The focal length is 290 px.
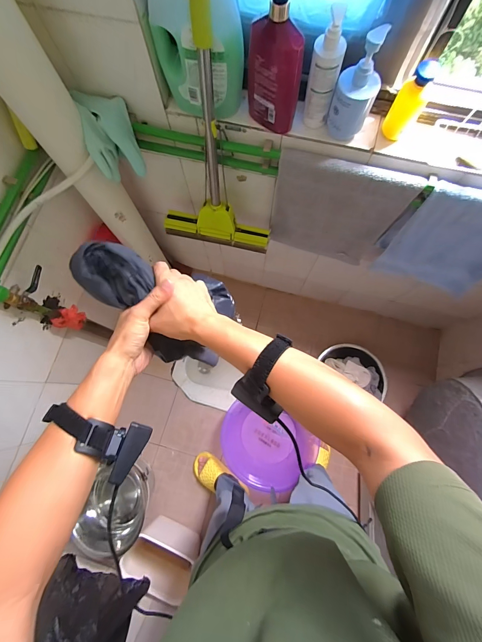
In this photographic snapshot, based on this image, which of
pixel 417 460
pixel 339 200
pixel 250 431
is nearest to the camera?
pixel 417 460

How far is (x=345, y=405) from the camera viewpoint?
0.289 metres

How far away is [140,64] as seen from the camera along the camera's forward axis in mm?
565

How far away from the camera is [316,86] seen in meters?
0.540

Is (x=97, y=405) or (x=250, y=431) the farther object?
(x=250, y=431)

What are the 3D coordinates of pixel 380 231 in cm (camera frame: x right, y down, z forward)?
(38.7, -24.9, 80.7)

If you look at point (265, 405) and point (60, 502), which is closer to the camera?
point (60, 502)

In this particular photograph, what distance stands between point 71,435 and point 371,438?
1.016 ft

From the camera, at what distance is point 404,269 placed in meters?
0.971

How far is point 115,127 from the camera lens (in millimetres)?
644

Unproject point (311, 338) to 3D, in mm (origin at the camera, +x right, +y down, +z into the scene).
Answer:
(360, 89, 1480)

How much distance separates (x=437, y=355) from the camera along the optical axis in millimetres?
1476

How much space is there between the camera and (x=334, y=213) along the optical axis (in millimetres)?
760

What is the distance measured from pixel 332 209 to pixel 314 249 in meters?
0.261

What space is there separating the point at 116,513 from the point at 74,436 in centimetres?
107.6

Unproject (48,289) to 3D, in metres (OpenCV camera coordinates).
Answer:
(-0.572, -0.094, 0.859)

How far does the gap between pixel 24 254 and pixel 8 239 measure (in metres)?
0.093

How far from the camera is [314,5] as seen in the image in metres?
0.516

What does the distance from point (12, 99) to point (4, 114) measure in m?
0.104

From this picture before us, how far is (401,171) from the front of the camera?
64.1 cm

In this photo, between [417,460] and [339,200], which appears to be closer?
[417,460]

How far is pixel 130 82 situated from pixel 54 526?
2.539 ft

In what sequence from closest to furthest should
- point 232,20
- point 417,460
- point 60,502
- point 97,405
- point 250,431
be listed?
point 417,460 < point 60,502 < point 97,405 < point 232,20 < point 250,431
